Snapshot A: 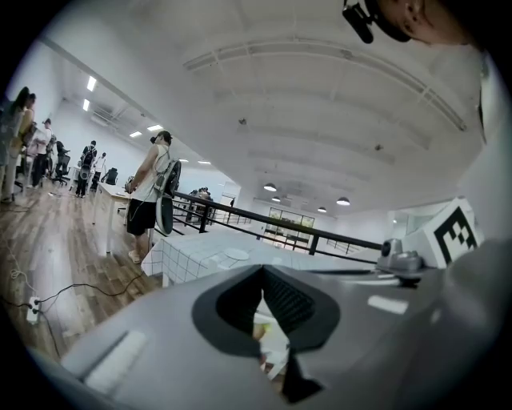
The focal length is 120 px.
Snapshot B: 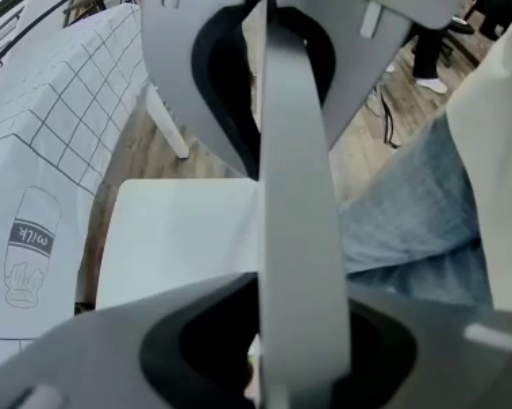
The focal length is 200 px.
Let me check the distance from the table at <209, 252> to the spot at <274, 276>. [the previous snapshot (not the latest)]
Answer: 0.59 meters.
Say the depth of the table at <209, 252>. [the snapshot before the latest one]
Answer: 0.58 meters.
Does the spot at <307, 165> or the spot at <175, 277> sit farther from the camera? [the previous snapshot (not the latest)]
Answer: The spot at <307, 165>.
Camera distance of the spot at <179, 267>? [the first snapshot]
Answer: 0.48 meters.
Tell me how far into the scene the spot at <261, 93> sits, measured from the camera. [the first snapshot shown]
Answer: 2.07 meters.
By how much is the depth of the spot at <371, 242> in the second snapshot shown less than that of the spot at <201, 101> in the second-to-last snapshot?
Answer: 1.72 meters.
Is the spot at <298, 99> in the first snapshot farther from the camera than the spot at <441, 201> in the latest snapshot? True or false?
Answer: True.
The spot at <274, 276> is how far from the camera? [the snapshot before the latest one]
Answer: 0.09 meters.
